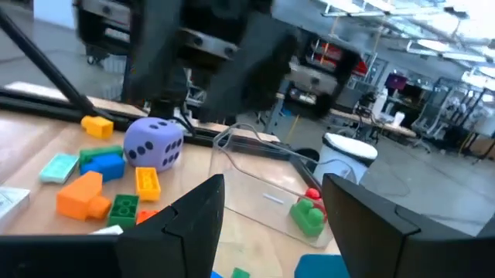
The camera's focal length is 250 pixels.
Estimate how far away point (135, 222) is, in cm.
32.4
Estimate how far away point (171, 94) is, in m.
0.548
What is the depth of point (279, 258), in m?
0.362
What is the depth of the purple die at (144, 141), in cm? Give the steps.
Real span ~ 10.1 cm
Opposite edges: (124, 137), (180, 149)
Span in the image = sqrt((180 - 124)**2 + (149 - 137)**2) = 57 px
Depth = focal length * real span / span in the image = 250 * 10.1 / 57 = 44.3 cm
